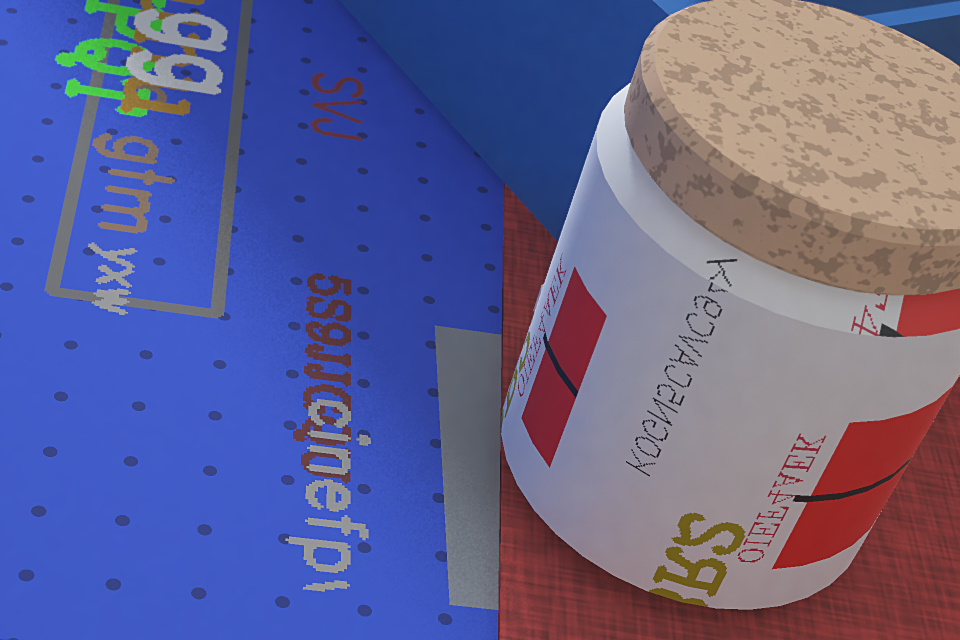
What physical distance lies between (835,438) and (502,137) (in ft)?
0.529

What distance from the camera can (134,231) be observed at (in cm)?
39.3

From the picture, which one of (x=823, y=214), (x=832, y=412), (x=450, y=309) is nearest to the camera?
(x=823, y=214)

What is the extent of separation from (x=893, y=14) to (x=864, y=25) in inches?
2.91

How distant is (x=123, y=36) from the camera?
1.488ft

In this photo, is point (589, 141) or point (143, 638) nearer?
point (143, 638)

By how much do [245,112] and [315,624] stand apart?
6.69 inches

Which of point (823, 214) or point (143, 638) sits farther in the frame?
point (143, 638)

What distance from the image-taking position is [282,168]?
16.74 inches

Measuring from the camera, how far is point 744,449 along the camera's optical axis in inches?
12.06

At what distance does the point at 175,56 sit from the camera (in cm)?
45.2

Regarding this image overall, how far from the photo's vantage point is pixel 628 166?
11.95 inches

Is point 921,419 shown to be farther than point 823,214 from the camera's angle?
Yes

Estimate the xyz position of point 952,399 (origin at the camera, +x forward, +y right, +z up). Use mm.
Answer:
(416, 119, -20)

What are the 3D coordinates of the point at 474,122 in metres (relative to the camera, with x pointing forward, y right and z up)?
(0.447, -0.001, 0.054)

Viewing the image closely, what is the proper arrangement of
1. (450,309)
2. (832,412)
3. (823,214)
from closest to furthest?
(823,214) < (832,412) < (450,309)

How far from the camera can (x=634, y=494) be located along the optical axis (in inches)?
12.67

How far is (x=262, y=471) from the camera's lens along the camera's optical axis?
0.345 m

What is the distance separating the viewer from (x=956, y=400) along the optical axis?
1.364ft

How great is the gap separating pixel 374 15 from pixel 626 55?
113mm

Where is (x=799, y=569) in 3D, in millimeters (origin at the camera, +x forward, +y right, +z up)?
(332, 64, -50)

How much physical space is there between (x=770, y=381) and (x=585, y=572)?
70 millimetres
